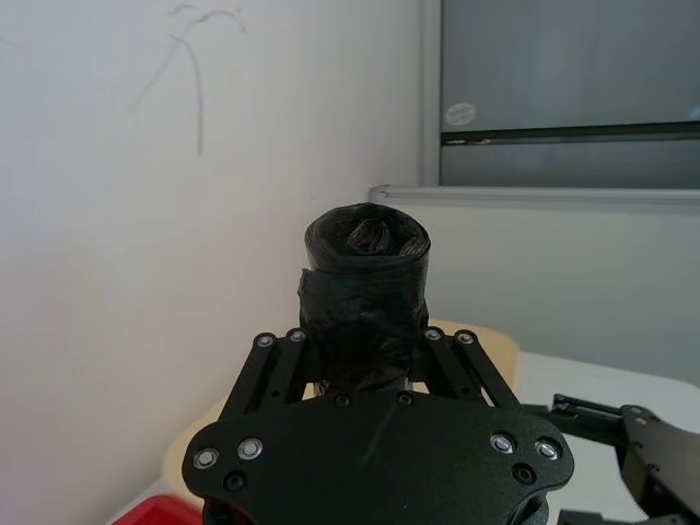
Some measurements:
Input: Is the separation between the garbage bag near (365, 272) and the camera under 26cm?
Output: yes
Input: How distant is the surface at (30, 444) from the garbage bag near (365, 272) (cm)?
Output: 33.1
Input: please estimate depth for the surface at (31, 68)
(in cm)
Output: 29.9
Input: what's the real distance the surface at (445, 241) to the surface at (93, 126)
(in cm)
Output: 58.0
